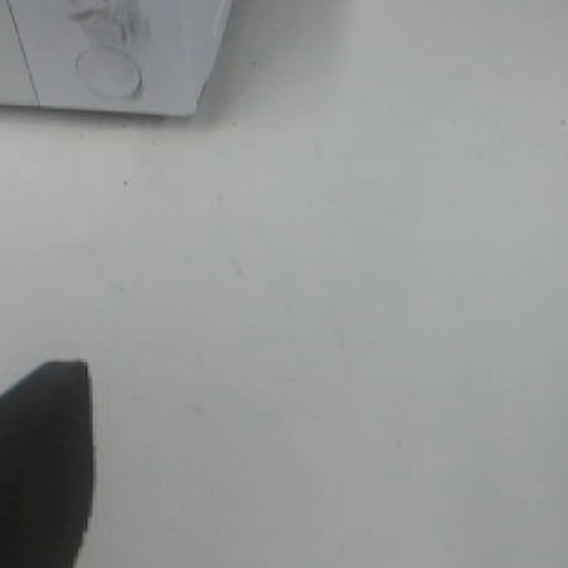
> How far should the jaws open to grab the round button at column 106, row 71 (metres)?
0.03 metres
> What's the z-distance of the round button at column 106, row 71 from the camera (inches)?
20 inches
